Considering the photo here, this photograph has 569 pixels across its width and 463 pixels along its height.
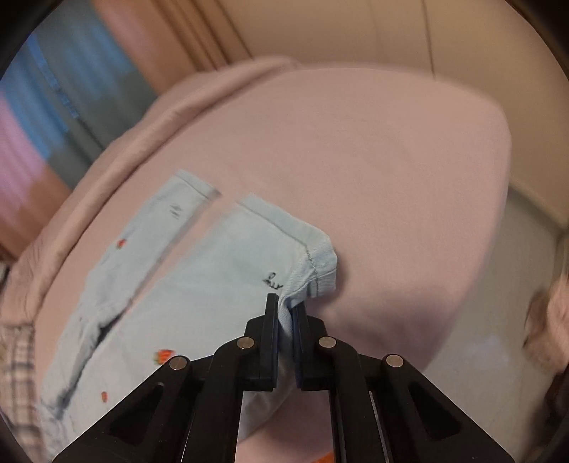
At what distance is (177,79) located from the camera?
91.0cm

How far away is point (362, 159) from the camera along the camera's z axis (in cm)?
18.9

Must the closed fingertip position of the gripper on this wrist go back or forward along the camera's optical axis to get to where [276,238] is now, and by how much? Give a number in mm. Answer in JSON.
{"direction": "forward", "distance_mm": 34}

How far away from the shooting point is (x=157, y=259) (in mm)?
215

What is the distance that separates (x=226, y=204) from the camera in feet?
0.724

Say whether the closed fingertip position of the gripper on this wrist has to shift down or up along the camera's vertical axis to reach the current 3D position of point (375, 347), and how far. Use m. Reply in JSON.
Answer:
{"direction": "down", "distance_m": 0.021}

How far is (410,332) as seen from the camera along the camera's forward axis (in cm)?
10.3

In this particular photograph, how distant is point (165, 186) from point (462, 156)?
1.271ft

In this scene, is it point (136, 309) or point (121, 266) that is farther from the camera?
point (121, 266)

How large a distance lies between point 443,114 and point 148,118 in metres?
1.054

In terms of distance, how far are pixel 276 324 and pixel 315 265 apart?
4.0 cm

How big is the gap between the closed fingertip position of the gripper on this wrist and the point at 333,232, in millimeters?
65

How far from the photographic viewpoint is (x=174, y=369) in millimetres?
60

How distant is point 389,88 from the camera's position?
25.7 cm

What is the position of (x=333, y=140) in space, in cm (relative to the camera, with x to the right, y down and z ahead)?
(5.5, -11.6, 21.9)

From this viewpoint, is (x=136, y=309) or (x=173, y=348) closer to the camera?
(x=173, y=348)

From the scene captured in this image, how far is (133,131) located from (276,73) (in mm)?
727

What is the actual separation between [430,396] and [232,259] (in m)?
0.158

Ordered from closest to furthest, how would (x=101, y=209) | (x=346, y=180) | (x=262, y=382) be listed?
(x=262, y=382) < (x=346, y=180) < (x=101, y=209)

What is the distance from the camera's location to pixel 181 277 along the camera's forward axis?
0.184 meters

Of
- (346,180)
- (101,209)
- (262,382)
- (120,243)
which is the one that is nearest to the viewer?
(262,382)

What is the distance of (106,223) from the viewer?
0.390 metres

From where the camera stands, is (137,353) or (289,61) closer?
(137,353)

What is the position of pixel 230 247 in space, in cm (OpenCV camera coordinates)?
(-4.5, 0.2, 18.1)

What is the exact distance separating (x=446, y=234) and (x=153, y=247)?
0.289 metres

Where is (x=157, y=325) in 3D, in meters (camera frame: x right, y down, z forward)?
(-0.113, 0.071, 0.162)

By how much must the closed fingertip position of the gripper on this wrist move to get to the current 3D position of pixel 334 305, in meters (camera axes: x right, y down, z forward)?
(0.030, 0.001, 0.000)
